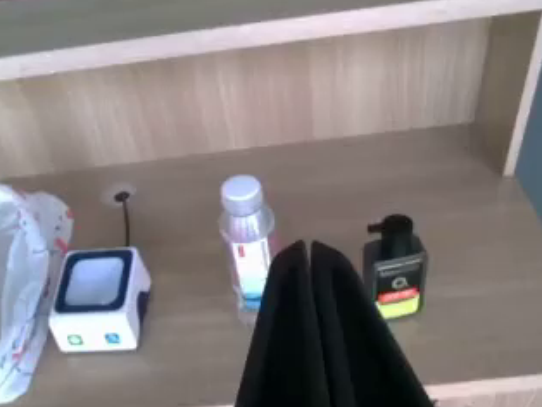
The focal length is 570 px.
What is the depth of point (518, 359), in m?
0.607
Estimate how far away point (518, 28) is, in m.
0.702
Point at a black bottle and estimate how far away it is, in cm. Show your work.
Location: (396, 275)
Endpoints: (363, 267), (425, 267)
Apparent size = 425 - 363 = 62 px
Real size: about 6.7 cm
Depth = focal length * real size / apparent size = 570 * 6.7 / 62 = 61.6 cm
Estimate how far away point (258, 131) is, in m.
0.878
